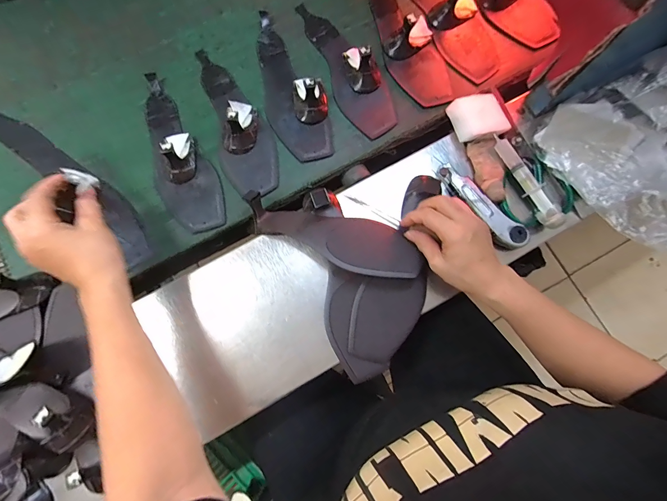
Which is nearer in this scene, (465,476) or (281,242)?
(465,476)

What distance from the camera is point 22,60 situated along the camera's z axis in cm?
53.3

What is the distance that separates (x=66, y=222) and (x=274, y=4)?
0.461 meters

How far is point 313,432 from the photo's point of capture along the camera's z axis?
0.455 meters

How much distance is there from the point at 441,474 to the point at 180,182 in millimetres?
465

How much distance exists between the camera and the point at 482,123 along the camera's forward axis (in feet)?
1.506

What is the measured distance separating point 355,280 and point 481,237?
158mm

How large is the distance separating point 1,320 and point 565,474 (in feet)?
2.035

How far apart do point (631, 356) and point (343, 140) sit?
0.437 m

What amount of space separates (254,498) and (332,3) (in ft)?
2.831

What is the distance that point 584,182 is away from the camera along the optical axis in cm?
42.9

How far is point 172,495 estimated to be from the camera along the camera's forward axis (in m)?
0.274

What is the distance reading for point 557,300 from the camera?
140.8cm

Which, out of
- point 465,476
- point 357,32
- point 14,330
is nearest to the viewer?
point 465,476

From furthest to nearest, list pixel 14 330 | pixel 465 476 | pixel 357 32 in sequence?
1. pixel 357 32
2. pixel 14 330
3. pixel 465 476

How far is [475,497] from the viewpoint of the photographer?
0.227 meters

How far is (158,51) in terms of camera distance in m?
0.533

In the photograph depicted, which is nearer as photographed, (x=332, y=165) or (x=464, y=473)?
(x=464, y=473)

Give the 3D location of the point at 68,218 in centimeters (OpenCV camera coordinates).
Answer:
(-28.1, -3.4, 35.5)

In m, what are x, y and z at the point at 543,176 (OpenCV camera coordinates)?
(0.292, -0.103, 0.466)

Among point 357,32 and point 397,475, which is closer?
point 397,475

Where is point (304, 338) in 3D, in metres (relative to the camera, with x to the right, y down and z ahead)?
(-0.037, 0.112, 0.429)

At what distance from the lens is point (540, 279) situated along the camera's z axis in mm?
1397
